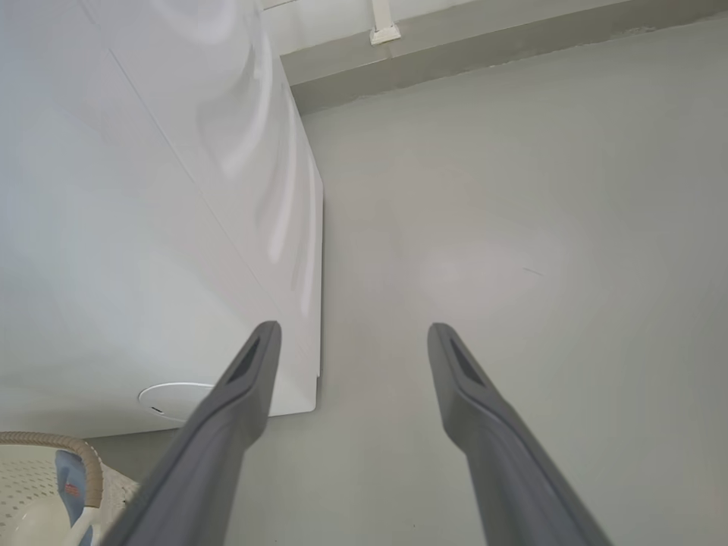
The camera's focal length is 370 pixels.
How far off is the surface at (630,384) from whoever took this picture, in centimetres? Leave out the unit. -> 35.8
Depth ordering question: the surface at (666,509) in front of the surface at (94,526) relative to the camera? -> Nope
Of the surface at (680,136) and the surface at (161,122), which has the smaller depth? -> surface at (161,122)
